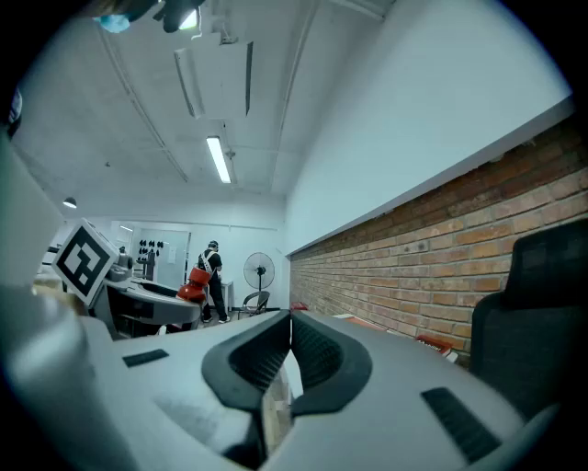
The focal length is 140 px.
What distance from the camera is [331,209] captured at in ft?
3.85

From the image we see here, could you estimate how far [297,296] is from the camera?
255.9 centimetres

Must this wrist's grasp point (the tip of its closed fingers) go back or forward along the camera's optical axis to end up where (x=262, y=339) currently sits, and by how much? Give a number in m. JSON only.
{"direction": "back", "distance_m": 0.032}

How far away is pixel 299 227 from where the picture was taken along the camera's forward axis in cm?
217.1

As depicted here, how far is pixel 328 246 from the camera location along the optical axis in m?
1.49

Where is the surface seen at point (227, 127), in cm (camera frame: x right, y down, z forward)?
(-112.6, -189.3, 184.7)

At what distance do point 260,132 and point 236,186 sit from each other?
75.83 inches

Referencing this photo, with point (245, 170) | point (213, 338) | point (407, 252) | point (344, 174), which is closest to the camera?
point (213, 338)

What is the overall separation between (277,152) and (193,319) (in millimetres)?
2792

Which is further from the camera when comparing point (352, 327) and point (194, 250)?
point (194, 250)

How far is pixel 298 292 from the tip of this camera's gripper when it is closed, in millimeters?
2580

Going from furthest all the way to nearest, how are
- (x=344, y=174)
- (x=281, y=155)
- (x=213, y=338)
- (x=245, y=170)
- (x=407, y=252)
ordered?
(x=245, y=170) > (x=281, y=155) > (x=344, y=174) > (x=407, y=252) > (x=213, y=338)

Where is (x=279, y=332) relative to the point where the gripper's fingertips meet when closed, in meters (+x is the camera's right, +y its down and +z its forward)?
(-0.004, 0.017, -0.013)

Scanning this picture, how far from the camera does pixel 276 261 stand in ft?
11.27

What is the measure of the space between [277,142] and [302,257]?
208.3cm

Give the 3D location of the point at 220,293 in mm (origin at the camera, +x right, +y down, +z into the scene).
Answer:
(-1426, 1054, 2403)

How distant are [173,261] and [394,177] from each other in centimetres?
461.9

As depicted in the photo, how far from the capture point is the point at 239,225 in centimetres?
347.8

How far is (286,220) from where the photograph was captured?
3550 millimetres

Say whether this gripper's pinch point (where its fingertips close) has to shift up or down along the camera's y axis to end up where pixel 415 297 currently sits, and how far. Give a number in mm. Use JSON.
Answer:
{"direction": "down", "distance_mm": 222}

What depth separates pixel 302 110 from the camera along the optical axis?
5.063 feet

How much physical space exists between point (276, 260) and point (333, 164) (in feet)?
8.88

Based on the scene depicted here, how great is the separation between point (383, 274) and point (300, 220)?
5.197 feet

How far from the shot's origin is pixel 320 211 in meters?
1.42

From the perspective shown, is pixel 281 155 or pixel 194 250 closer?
pixel 281 155

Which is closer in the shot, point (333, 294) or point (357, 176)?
point (357, 176)

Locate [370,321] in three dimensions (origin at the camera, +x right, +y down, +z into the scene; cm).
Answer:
(49.7, 53.2, 75.7)
